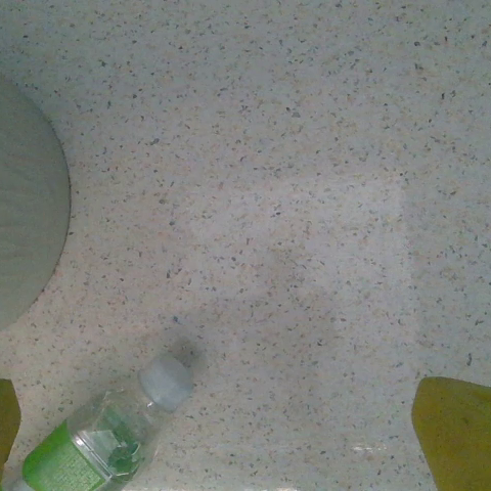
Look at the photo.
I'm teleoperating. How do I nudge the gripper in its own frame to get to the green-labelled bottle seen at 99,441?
left by 0.065 meters, then down by 0.130 meters, then forward by 0.090 meters
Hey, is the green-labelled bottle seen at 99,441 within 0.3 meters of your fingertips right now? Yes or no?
yes
